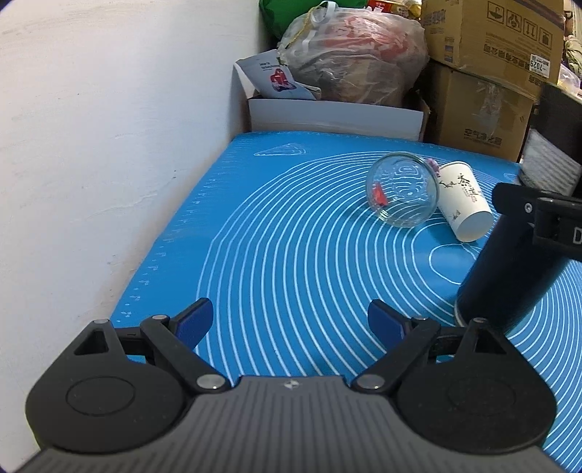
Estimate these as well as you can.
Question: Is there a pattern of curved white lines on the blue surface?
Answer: Yes, the blue surface has a pattern of curved white lines.

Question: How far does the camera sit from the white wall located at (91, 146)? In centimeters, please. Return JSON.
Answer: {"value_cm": 17.8}

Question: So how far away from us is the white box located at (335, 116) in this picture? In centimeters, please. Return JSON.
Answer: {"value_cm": 49.0}

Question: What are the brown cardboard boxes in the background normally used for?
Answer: They are normally used for packing, storing or transporting goods.

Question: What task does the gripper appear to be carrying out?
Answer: Handling a dark cylindrical object

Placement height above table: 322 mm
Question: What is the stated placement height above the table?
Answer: 322 mm

